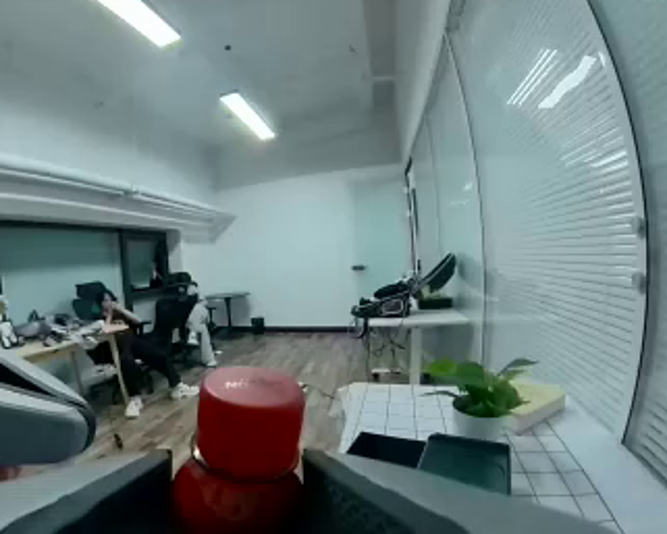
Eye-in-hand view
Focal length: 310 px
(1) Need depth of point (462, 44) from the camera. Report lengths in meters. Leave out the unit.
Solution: 1.49
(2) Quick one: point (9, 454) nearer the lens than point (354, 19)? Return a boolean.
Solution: true
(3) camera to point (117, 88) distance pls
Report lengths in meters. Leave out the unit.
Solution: 2.73
